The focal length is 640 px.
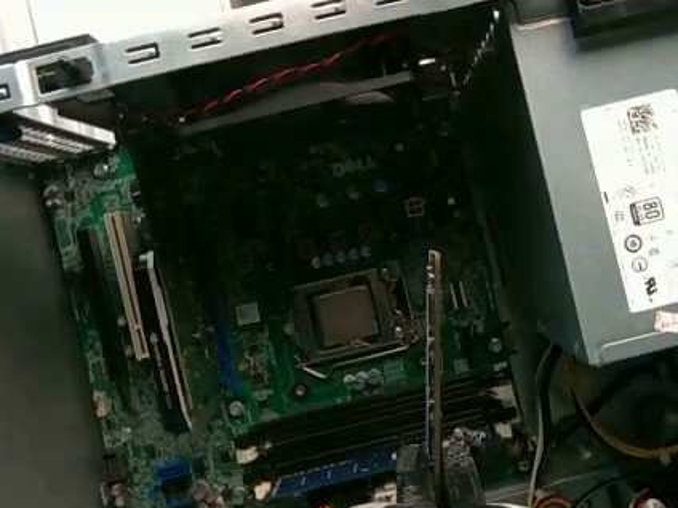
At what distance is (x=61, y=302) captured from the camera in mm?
381

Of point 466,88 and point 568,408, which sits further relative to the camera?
point 568,408

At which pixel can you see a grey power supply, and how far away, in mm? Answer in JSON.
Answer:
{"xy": [653, 187], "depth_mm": 225}

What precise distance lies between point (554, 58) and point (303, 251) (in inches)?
7.48

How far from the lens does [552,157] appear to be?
0.746ft

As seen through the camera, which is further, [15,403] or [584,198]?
[15,403]

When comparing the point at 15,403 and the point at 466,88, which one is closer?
the point at 15,403

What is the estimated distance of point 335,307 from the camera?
372mm

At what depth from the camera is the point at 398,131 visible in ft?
1.219

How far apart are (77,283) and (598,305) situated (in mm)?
294

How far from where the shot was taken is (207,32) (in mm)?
221

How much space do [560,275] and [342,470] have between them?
18.3 centimetres

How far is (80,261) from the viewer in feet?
1.264

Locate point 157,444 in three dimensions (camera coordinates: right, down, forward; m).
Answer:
(-0.105, 0.111, 0.385)

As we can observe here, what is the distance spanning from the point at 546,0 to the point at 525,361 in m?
0.225

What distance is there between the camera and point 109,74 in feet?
0.730

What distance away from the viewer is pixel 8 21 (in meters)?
0.398

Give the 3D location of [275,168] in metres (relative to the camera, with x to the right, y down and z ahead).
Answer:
(-0.037, -0.051, 0.377)
